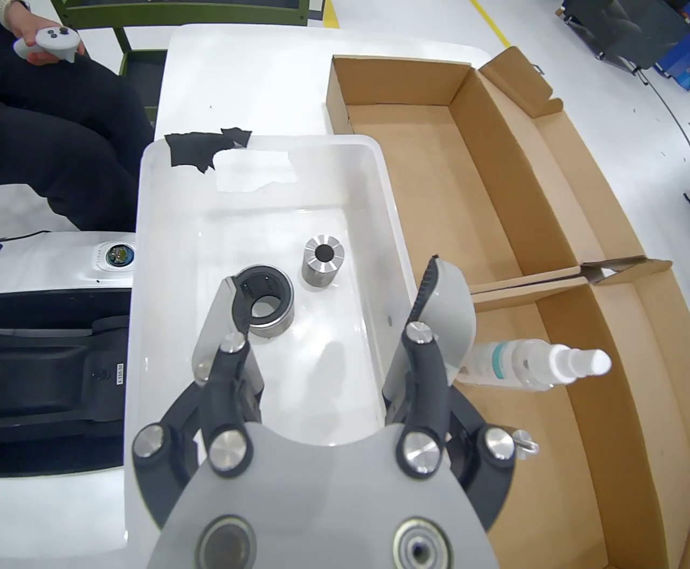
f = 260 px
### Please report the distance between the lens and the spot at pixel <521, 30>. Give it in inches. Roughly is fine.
69 in.

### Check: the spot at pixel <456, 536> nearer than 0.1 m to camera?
Yes.

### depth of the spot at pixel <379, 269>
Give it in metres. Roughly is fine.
0.24 m.

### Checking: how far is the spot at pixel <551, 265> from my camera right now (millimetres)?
283 mm.

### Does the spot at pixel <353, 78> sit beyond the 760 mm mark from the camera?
No.

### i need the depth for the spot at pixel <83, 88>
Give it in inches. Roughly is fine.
17 in.

